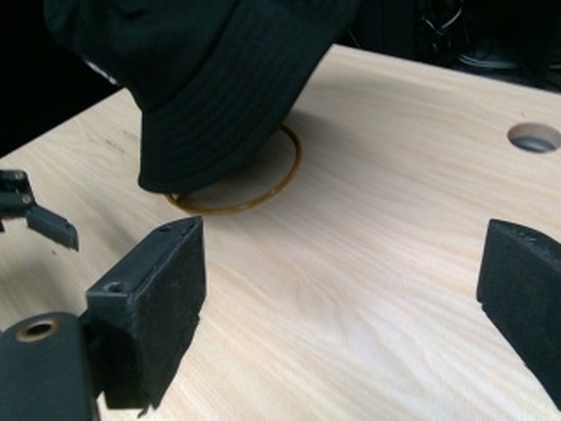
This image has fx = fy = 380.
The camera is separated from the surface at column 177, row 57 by 25.4 cm.
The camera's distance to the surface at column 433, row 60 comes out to 150.7 cm.
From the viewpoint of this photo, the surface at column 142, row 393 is 6.9 cm away.
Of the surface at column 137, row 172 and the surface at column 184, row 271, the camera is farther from the surface at column 137, row 172.
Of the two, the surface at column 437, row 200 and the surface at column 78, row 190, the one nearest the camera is the surface at column 437, row 200.
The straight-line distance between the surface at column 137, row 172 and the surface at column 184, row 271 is 40.6 cm.
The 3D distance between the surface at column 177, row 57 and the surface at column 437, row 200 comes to 24.1 cm.
